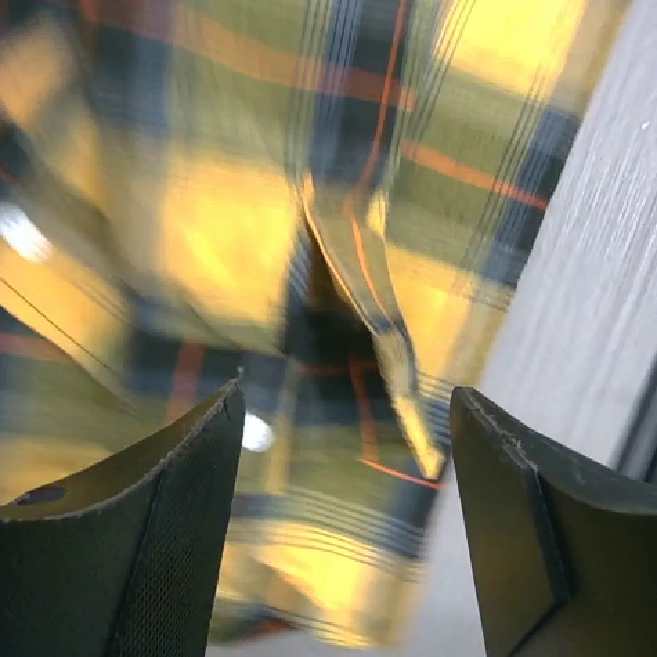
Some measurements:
The plaid at 287,187 lies roughly 92 mm from the fingertips.
